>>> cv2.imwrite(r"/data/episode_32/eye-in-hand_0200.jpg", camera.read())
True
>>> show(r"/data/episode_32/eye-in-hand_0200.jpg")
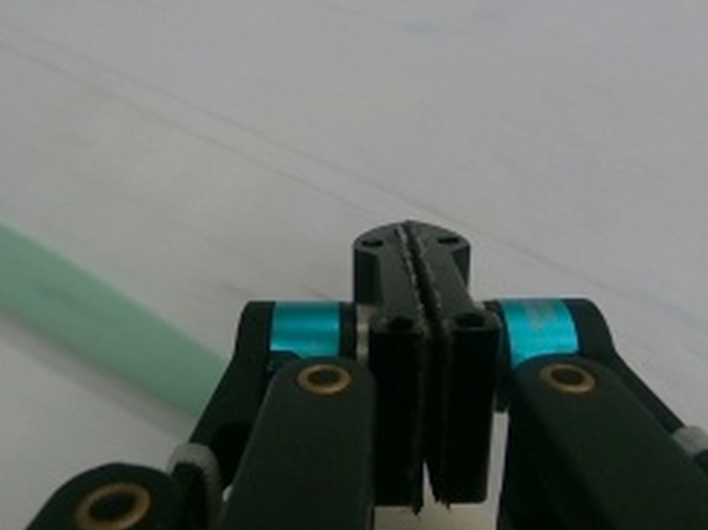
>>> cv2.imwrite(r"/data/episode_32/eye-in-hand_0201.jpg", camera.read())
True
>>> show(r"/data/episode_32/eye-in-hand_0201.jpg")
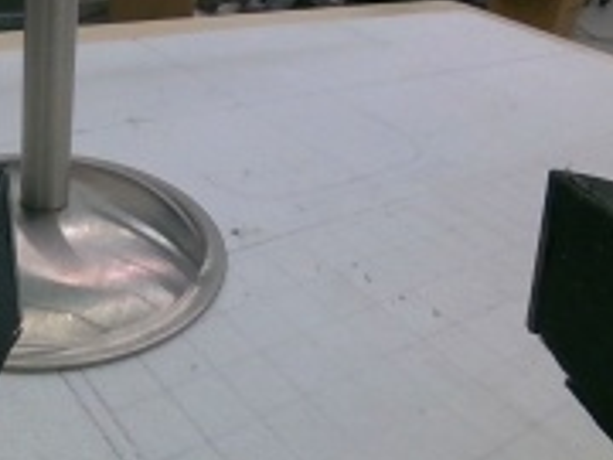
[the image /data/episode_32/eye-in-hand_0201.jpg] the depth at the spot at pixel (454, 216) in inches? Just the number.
14.8

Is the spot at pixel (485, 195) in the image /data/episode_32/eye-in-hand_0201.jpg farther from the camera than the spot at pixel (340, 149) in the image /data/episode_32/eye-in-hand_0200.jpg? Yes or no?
yes

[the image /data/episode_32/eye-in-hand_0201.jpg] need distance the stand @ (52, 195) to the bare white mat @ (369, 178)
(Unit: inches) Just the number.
6.9

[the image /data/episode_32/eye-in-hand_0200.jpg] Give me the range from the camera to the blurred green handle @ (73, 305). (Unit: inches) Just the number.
4.9

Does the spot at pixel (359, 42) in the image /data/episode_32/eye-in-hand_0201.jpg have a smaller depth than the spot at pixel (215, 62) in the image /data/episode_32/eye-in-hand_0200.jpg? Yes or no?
no

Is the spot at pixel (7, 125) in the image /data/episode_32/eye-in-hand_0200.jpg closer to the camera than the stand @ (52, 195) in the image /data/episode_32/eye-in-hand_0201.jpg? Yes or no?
yes

